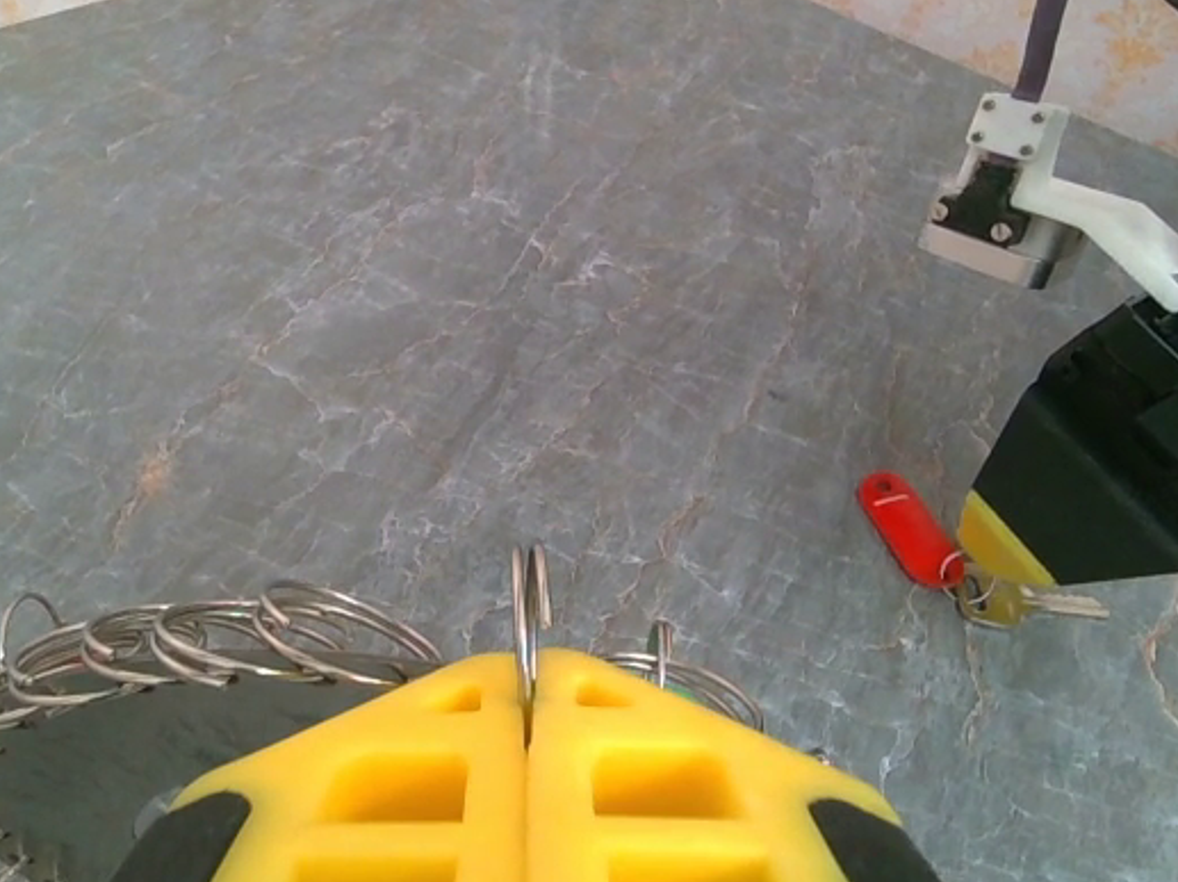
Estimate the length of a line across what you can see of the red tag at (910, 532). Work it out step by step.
Actual size ≈ 4.7 cm
Endpoints: (870, 477), (950, 585)
Size in pixels = √((950 − 870)² + (585 − 477)²) = 134 px
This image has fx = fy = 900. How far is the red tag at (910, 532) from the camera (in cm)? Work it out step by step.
Distance from the camera = focal length × actual size ÷ size in pixels = 900 × 4.7 ÷ 134 = 31.6 cm
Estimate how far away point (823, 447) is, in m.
0.35
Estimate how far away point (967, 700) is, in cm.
27.7
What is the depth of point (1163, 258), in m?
0.23
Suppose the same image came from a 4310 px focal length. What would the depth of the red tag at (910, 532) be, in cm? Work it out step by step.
Distance from the camera = focal length × actual size ÷ size in pixels = 4310 × 4.7 ÷ 134 = 151.2 cm
